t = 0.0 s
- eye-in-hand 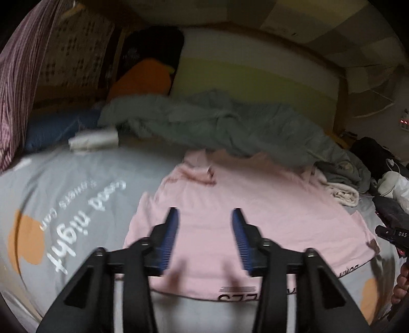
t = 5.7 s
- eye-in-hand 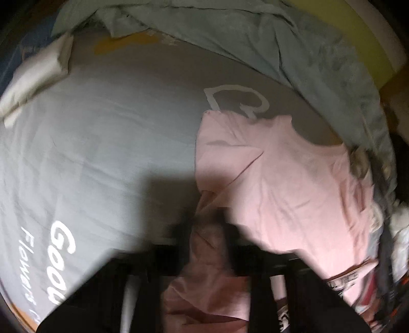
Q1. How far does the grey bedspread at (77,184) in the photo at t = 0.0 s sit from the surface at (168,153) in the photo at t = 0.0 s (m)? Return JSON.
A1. {"estimate_m": 0.322}

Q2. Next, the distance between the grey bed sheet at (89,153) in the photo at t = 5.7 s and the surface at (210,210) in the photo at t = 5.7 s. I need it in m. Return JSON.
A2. {"estimate_m": 0.137}

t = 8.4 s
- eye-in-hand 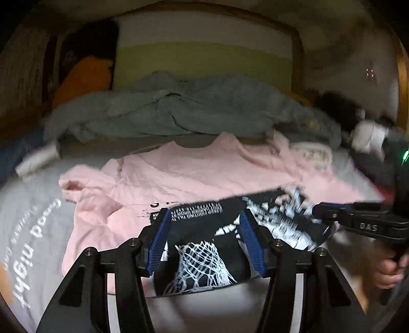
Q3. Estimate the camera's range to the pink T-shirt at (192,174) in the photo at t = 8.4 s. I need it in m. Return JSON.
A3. {"estimate_m": 0.306}

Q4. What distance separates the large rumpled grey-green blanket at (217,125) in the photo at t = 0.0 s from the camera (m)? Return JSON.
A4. {"estimate_m": 0.694}

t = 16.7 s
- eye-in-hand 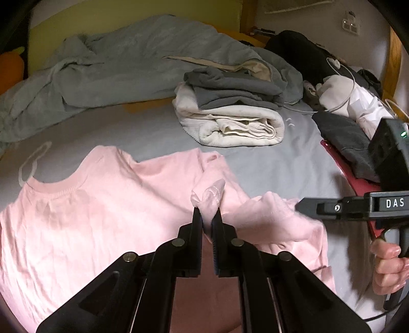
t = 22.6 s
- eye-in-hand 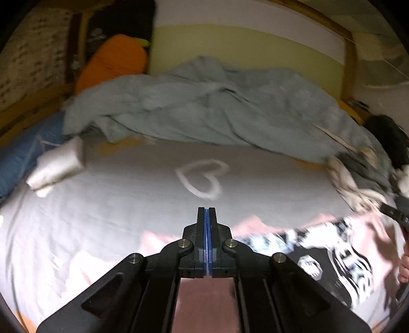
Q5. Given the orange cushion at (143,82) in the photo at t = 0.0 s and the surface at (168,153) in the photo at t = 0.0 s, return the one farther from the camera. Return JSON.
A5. {"estimate": "orange cushion at (143,82) in the photo at t = 0.0 s"}

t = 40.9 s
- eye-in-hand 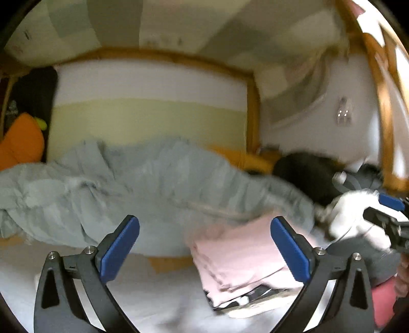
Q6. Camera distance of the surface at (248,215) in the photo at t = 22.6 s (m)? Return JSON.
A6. {"estimate_m": 0.256}

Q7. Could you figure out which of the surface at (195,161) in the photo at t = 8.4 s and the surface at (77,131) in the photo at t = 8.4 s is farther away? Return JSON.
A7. {"estimate": "surface at (77,131) in the photo at t = 8.4 s"}

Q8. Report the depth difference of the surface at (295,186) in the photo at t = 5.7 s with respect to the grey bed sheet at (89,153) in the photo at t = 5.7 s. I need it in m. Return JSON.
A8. {"estimate_m": 0.059}

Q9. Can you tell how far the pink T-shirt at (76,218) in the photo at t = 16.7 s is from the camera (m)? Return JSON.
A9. {"estimate_m": 0.135}

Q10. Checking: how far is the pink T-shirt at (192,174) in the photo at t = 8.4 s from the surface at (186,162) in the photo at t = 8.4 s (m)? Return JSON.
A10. {"estimate_m": 0.057}

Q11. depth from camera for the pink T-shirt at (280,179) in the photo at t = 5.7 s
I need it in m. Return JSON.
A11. {"estimate_m": 0.188}

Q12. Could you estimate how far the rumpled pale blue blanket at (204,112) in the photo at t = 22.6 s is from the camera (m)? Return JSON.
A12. {"estimate_m": 0.491}

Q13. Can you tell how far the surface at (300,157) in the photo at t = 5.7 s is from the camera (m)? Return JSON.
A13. {"estimate_m": 0.214}

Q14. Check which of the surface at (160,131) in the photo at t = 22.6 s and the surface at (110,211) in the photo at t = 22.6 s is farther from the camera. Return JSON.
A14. {"estimate": "surface at (160,131) in the photo at t = 22.6 s"}

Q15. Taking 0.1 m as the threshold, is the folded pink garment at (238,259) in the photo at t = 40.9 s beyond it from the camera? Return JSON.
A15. {"estimate": true}

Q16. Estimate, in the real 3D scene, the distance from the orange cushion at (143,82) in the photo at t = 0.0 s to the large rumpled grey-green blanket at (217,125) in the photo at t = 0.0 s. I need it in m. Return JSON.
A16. {"estimate_m": 0.642}

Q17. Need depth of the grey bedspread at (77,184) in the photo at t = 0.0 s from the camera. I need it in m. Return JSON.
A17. {"estimate_m": 0.234}

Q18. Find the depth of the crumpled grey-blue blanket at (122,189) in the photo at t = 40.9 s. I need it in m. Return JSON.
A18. {"estimate_m": 0.540}

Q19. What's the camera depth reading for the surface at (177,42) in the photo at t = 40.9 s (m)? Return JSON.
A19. {"estimate_m": 0.631}

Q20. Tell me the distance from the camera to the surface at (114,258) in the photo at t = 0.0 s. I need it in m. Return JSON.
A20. {"estimate_m": 0.064}

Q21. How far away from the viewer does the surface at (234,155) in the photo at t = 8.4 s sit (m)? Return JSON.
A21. {"estimate_m": 0.387}

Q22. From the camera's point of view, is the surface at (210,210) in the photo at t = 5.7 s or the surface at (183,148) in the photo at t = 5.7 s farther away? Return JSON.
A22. {"estimate": "surface at (183,148) in the photo at t = 5.7 s"}

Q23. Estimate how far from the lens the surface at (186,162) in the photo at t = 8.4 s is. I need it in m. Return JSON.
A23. {"estimate_m": 0.353}

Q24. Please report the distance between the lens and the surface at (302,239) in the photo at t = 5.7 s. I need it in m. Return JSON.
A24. {"estimate_m": 0.166}

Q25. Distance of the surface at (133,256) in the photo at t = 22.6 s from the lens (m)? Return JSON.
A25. {"estimate_m": 0.068}

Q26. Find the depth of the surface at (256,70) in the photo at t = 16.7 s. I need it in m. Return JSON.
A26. {"estimate_m": 0.360}

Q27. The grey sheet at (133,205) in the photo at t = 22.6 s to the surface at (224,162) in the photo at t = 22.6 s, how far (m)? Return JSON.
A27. {"estimate_m": 0.245}

